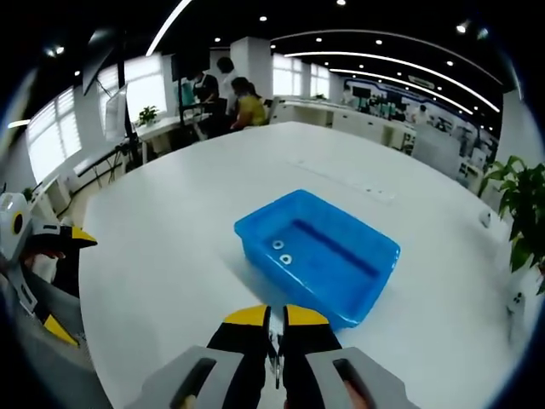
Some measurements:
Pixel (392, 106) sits 3.2 m from the camera.
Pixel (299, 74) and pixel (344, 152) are 5.2 m apart.
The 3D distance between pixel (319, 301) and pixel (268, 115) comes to 2.1 m.
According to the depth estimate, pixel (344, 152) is 0.6 m from the camera.
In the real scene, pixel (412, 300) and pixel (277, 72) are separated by 5.2 m, point to point.
